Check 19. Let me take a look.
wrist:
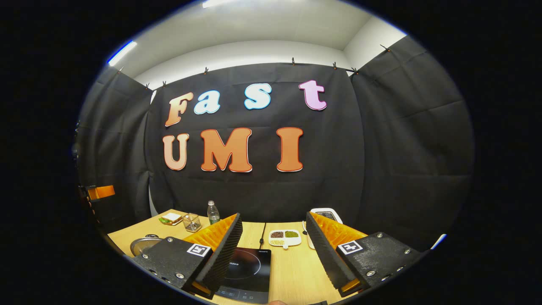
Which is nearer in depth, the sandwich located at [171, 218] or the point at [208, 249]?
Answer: point at [208, 249]
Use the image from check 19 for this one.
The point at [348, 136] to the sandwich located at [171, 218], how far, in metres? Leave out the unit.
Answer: 1.332
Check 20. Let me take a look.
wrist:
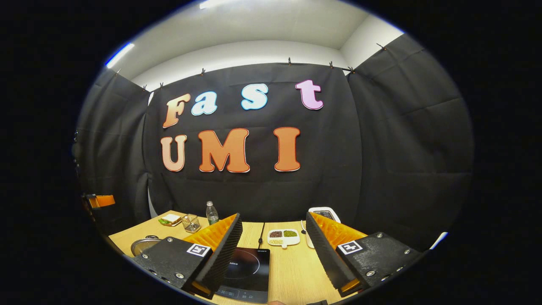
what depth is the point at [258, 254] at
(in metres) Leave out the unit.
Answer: 0.387
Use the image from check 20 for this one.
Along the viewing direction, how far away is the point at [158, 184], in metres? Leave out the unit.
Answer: 0.811
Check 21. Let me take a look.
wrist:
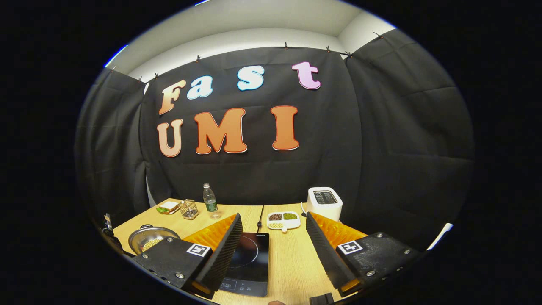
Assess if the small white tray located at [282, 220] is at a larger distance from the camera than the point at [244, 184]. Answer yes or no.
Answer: no
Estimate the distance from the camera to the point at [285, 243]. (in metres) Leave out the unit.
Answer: 0.415
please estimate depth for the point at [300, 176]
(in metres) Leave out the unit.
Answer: 0.827
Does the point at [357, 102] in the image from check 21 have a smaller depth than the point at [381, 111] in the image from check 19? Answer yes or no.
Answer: no
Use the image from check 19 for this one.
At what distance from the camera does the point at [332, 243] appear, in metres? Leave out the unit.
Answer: 0.075
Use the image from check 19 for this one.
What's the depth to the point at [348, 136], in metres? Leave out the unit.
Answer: 0.818
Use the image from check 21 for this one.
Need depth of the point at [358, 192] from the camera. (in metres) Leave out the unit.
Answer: 0.829
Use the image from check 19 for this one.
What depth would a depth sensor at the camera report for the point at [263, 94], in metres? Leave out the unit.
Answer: 0.842
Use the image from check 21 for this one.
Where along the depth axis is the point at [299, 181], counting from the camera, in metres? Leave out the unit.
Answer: 0.831
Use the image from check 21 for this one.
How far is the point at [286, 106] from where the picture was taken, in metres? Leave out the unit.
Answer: 0.783
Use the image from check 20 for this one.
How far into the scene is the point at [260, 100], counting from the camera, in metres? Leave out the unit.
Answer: 0.844
